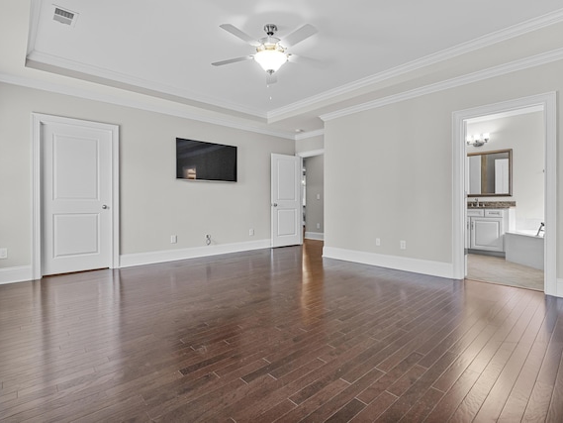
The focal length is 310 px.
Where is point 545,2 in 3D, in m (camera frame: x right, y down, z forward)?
(2.24, -1.77, 2.59)

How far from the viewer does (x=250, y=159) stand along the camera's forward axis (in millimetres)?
6553

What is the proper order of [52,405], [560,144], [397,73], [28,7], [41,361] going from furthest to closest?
1. [397,73]
2. [560,144]
3. [28,7]
4. [41,361]
5. [52,405]

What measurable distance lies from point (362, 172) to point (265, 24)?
284 cm

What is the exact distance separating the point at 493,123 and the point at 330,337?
19.1 ft

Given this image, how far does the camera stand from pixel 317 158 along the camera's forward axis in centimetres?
860

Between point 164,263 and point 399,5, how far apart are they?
15.4 feet

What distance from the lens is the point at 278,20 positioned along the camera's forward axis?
9.80ft

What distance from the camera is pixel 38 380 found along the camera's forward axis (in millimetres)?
1826

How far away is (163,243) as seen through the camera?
5.33 m

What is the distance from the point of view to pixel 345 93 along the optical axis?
474 centimetres

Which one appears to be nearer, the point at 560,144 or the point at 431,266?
the point at 560,144

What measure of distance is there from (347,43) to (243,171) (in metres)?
3.56

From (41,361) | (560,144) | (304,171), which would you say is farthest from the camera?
(304,171)

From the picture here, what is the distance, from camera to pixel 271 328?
2.53 metres

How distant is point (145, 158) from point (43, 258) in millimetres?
1990

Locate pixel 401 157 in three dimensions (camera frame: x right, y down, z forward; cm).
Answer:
(179, -81, 464)

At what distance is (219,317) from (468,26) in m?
3.63

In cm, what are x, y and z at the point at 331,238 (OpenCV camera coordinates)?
(92, 48, 563)

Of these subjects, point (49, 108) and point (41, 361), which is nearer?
point (41, 361)

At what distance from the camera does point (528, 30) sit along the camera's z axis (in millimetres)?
2929

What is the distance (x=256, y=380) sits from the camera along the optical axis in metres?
1.80

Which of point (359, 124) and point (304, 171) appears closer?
point (359, 124)
